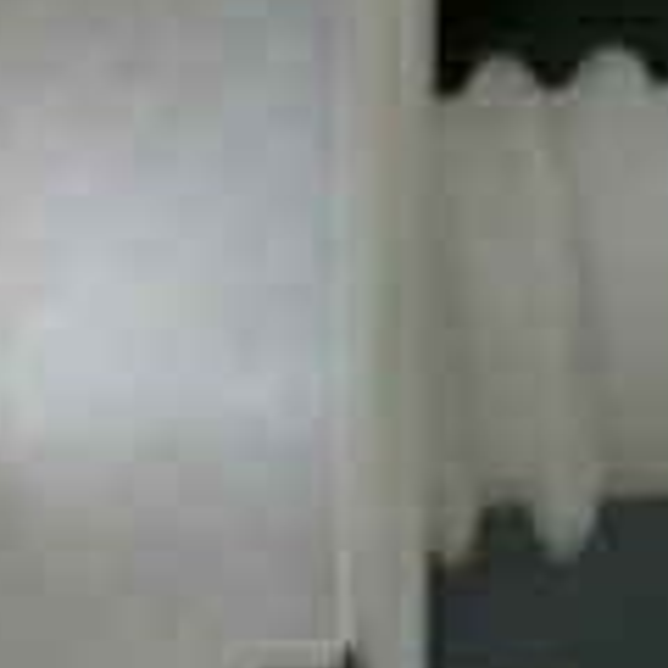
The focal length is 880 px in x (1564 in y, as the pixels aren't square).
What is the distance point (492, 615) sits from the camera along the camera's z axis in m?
0.120

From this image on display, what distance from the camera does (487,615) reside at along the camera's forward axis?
120 mm

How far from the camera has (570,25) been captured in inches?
4.04

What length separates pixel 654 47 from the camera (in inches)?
4.10

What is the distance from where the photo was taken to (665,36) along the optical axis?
10.4cm

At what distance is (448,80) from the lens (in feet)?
0.335
